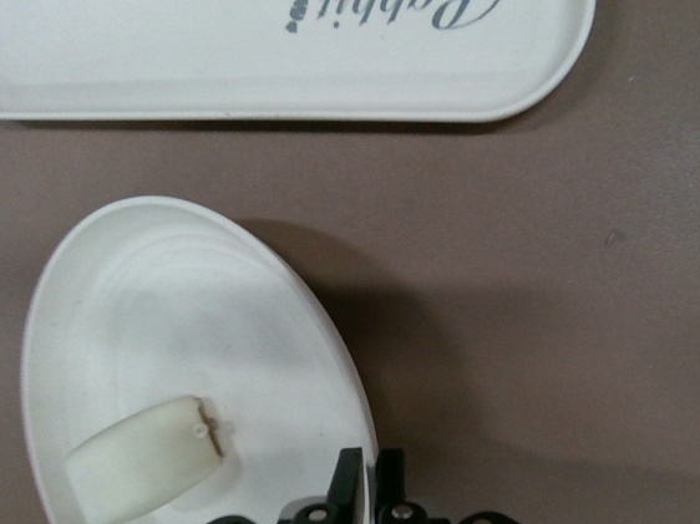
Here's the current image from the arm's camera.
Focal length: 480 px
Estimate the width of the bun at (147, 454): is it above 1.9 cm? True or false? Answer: True
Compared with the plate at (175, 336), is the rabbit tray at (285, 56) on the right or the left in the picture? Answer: right
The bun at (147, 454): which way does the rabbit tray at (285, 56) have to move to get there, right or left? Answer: left
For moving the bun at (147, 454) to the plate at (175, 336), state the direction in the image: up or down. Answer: up
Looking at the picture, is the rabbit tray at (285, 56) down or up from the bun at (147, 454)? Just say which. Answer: up
